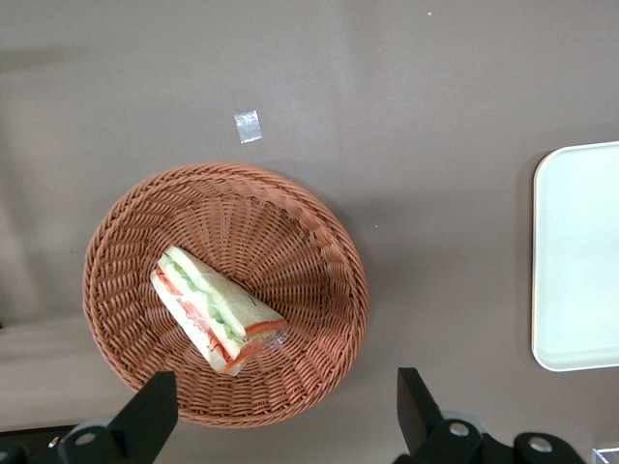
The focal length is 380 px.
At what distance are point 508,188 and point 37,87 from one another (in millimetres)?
519

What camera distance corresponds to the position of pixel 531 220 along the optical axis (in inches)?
16.50

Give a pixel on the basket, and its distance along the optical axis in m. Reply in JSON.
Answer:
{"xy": [319, 243], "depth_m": 0.404}

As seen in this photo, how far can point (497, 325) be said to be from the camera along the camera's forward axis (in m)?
0.448

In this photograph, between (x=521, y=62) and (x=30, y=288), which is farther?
(x=30, y=288)

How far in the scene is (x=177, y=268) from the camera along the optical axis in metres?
0.385

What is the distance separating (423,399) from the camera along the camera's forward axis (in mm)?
119

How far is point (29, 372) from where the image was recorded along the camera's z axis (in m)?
0.473

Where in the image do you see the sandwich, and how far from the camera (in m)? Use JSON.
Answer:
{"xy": [215, 309], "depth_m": 0.343}

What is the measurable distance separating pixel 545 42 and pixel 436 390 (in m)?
0.409

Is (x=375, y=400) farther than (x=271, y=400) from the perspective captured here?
Yes

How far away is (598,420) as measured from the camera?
47.5cm

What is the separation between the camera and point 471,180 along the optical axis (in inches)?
16.18

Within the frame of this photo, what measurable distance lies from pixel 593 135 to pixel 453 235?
0.584 ft

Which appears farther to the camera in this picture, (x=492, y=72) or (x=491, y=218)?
(x=491, y=218)

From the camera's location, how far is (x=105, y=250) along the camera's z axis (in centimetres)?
38.1

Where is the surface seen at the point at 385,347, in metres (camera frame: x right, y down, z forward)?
(0.089, 0.134, 0.457)

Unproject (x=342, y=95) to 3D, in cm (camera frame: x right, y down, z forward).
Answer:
(3.2, -15.0, 39.4)

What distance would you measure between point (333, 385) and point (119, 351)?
237 mm
